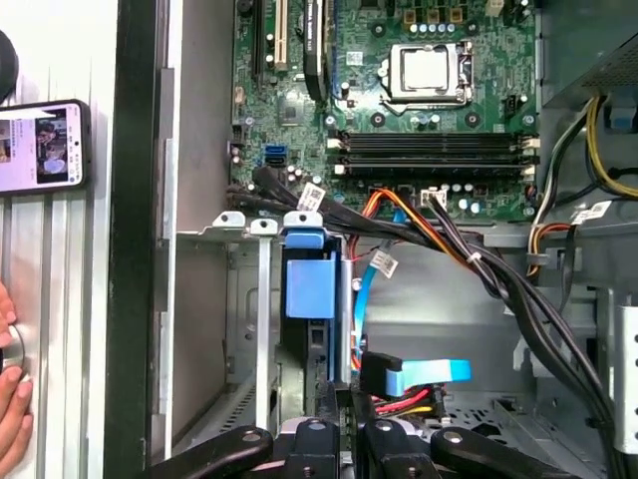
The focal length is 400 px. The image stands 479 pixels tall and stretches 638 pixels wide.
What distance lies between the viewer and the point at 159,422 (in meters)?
0.171

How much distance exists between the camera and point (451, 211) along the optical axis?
31.0 centimetres

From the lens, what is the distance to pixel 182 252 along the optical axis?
0.238 meters

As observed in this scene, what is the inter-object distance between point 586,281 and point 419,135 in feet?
0.505

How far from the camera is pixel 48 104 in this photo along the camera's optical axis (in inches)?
13.49

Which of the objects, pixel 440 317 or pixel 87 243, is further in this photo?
pixel 87 243

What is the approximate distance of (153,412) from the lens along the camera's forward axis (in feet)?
0.556

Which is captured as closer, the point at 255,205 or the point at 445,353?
the point at 255,205

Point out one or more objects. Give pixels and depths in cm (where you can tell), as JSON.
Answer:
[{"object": "disk", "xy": [309, 298], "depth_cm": 17.7}, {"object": "light blue ribbon cable", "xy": [430, 377]}, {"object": "motherboard", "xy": [400, 99], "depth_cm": 31.3}, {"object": "phone", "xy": [42, 146], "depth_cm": 34.2}]

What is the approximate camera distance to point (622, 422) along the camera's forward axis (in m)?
0.163

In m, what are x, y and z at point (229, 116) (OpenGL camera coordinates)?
(-0.072, 0.105, -0.321)

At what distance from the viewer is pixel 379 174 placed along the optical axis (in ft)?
0.973

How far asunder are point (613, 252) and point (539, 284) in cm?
8.7

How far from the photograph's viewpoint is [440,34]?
31.4cm

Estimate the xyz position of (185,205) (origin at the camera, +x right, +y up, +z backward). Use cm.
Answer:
(-7.8, 2.4, -23.3)

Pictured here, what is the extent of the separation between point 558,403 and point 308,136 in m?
0.272

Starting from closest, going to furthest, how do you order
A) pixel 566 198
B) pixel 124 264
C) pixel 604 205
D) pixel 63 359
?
pixel 124 264
pixel 604 205
pixel 566 198
pixel 63 359

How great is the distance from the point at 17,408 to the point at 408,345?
338 mm
